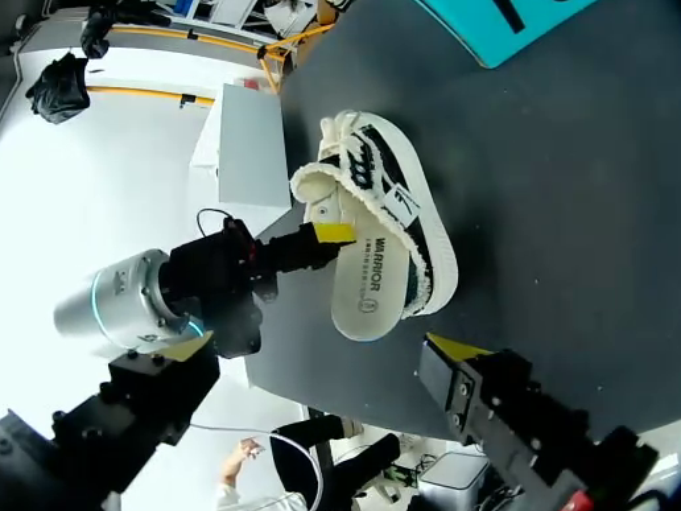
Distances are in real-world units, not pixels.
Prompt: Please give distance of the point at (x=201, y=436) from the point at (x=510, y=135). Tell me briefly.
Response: Just about 190.2 centimetres.

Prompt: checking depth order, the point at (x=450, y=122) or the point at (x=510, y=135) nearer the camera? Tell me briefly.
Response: That's the point at (x=510, y=135).

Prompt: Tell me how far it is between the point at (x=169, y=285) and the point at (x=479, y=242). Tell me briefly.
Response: They're about 29.6 centimetres apart.

